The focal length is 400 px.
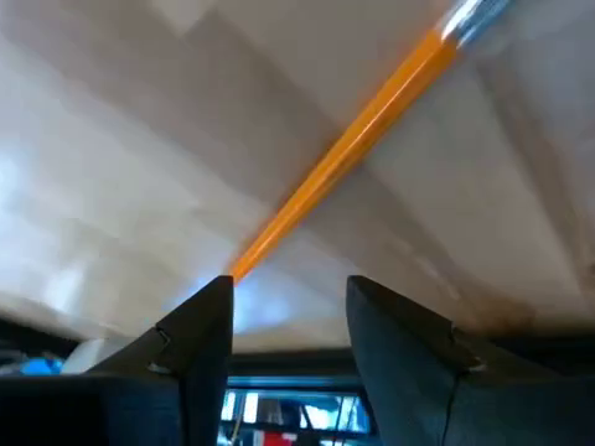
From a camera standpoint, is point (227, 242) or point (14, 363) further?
point (14, 363)

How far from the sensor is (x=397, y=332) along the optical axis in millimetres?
78

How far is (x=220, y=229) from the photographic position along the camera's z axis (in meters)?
0.158

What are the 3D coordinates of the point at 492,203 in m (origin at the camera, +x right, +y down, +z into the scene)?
(0.059, -0.006, 0.127)

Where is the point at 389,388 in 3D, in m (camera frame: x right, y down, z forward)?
(0.018, 0.033, 0.081)

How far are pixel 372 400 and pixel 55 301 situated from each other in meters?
0.260

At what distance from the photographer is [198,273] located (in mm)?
197

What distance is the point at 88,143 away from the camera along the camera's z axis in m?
0.121

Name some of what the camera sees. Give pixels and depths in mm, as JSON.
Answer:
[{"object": "tabletop", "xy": [47, 149], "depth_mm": 125}, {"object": "pencil", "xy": [357, 130], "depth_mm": 107}]

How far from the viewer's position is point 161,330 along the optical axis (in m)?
0.069

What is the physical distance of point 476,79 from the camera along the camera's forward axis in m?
0.091

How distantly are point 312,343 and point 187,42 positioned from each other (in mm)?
225

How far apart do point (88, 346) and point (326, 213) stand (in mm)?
307

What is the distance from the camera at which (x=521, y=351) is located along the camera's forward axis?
0.217 meters

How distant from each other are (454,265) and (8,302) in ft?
1.025

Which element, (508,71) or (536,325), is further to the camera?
(536,325)

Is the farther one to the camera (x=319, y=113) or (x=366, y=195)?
(x=366, y=195)

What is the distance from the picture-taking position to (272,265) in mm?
180
